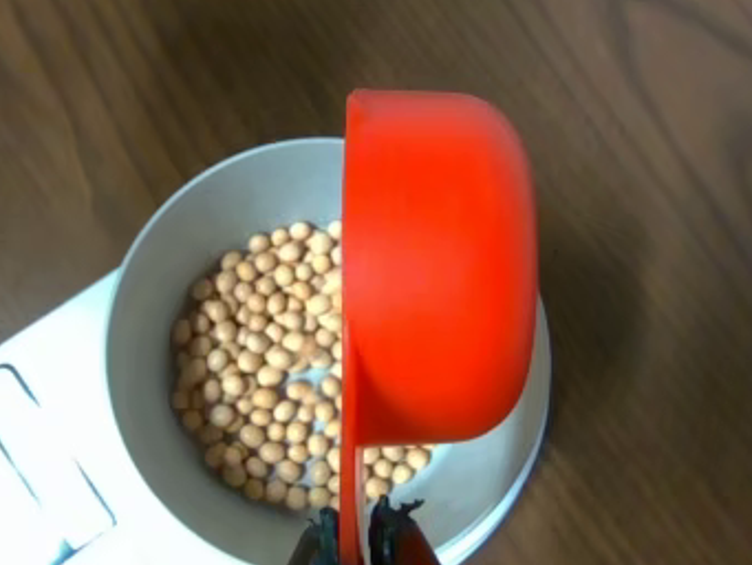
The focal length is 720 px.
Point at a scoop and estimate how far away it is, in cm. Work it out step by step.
Position in the image: (437, 184)
Edges: (345, 337), (532, 339)
Size in the image = √((532 - 345)² + (339 - 337)²) = 187 px
Actual size ≈ 2.9 cm
Depth = focal length · actual size / size in the image = 720 · 2.9 / 187 = 11.2 cm
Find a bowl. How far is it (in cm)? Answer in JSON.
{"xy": [270, 188], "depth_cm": 21.4}
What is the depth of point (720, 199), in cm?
30.3
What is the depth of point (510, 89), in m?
0.305
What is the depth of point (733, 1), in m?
0.324
